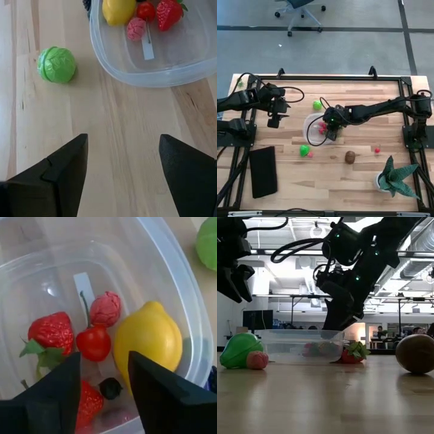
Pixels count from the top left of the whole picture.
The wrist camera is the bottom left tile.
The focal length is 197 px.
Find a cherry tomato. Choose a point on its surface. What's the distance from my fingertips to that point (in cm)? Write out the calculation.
Where the fingertips would meet: pixel (107, 360), depth ≈ 10.9 cm
Cherry tomato: pixel (94, 342), depth ≈ 12.5 cm
Forward = object depth - fingertip depth = 12.5 - 10.9 = 1.6 cm
Right of the fingertips ≈ -0.7 cm
Down from the fingertips ≈ -0.8 cm
Straight-line distance = √(forward² + right² + down²) = √(1.6² + (-0.7)² + (-0.8)²) = 1.9 cm
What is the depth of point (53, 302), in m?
0.168
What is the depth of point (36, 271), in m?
0.175
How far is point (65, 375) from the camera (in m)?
0.075
